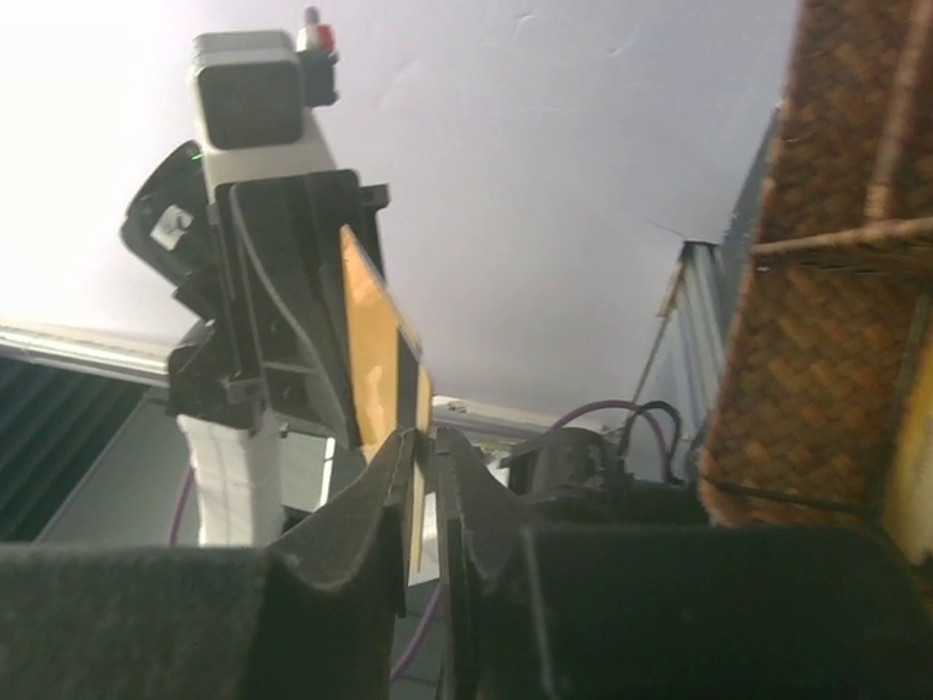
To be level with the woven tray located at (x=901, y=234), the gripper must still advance 4 centimeters.
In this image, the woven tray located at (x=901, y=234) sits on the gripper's right.
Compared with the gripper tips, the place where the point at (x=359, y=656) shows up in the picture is lower.
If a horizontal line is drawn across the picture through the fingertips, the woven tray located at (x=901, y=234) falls above it.
